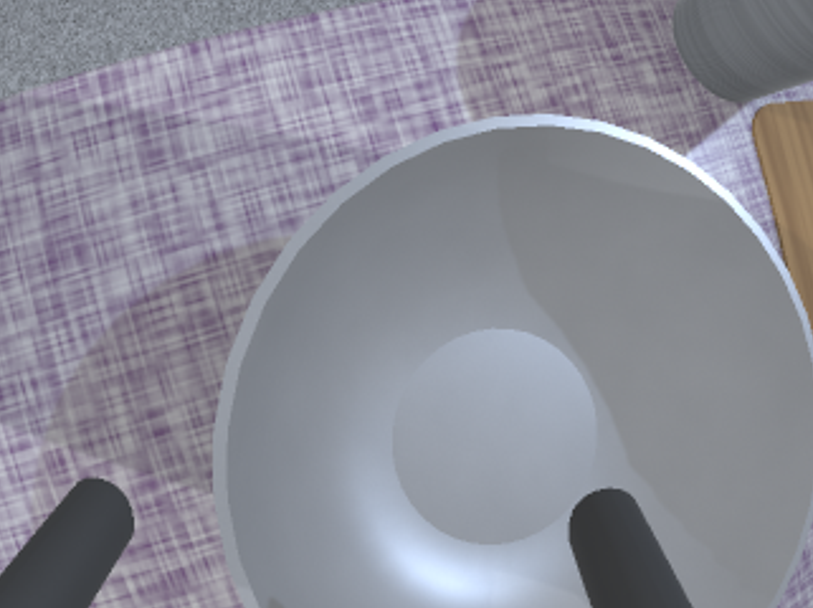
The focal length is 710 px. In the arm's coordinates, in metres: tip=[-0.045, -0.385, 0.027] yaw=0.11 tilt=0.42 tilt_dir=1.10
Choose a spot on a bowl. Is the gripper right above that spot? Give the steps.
Bowl: at (497, 406)
Where the gripper would land: (307, 467)
Gap right in the picture ≈ 0.059 m
Gap up in the picture ≈ 0.016 m
Picture right, in the arm's axes = (cos(yaw), sin(yaw)) = (cos(0.11), sin(0.11)) = (0.994, 0.110)
Picture up, in the arm's axes = (-sin(yaw), cos(yaw)) = (-0.110, 0.994)
Move = gap right × picture right + gap up × picture up = 0.059 × (0.994, 0.110) + 0.016 × (-0.110, 0.994) = (0.057, 0.022) m
Target = tip + move = (-0.045, -0.385) + (0.057, 0.022) = (0.012, -0.363) m
Length of the move = √(0.057² + 0.022²) = 0.061 m
Lined up (within 0.02 m)? 0.061 ≥ 0.02, so no
